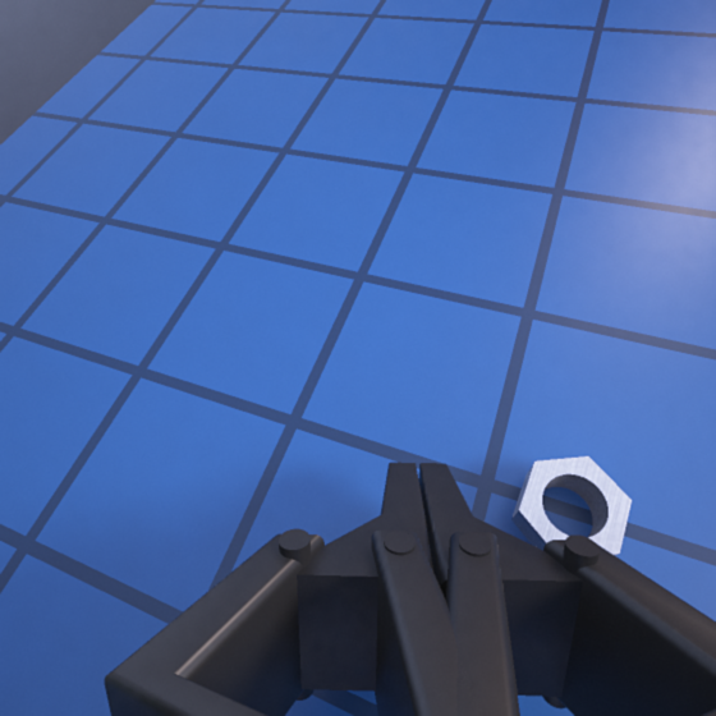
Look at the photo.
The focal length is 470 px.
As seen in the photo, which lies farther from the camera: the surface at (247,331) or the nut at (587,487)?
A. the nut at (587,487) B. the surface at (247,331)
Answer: B
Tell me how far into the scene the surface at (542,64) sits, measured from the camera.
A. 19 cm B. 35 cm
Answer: A
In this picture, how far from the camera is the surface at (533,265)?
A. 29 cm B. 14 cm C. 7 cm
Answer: B
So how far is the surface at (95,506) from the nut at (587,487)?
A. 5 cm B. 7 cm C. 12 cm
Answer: C
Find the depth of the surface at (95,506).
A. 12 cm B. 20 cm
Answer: A
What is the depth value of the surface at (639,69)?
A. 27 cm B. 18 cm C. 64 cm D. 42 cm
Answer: B
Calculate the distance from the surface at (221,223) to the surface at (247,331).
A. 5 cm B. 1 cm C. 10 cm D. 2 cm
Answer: A
